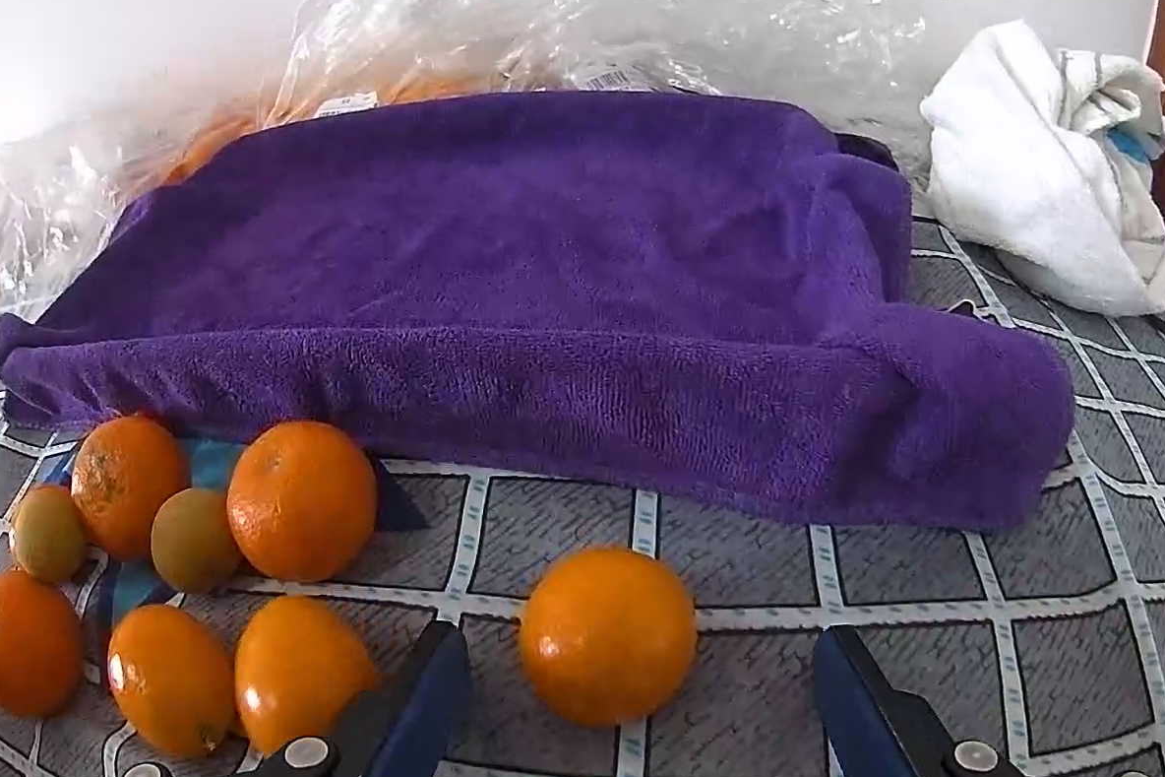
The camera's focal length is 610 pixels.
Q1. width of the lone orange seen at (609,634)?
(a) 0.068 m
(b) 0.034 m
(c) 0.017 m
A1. (b) 0.034 m

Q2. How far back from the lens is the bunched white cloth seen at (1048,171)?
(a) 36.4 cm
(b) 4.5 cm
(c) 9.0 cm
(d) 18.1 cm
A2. (d) 18.1 cm

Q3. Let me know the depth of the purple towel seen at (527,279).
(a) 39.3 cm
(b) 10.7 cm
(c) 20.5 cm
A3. (c) 20.5 cm

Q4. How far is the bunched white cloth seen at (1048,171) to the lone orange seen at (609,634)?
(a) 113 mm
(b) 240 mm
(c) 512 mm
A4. (b) 240 mm

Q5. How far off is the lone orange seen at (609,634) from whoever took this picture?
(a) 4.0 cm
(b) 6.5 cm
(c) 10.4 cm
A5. (c) 10.4 cm

